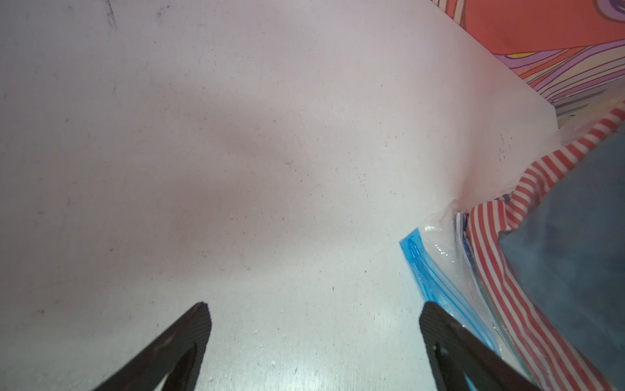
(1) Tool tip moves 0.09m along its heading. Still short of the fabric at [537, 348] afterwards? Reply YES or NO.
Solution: NO
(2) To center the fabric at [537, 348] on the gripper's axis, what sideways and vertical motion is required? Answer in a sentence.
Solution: In the plane perpendicular to the gripper's axis, the tool must move to align with the fabric at [537, 348] by 0.228m right and 0.145m down.
